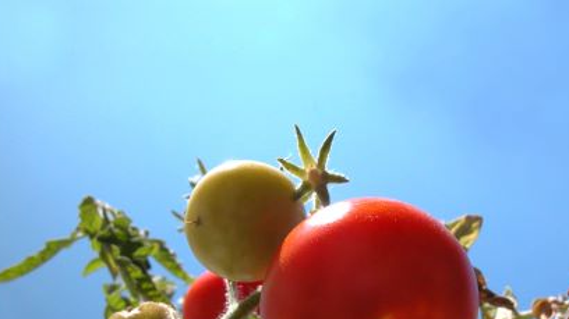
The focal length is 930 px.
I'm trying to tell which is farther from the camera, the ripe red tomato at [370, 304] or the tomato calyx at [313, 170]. the tomato calyx
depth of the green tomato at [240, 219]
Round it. approx. 23 centimeters
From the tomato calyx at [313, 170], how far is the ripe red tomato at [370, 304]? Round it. approx. 6 centimeters
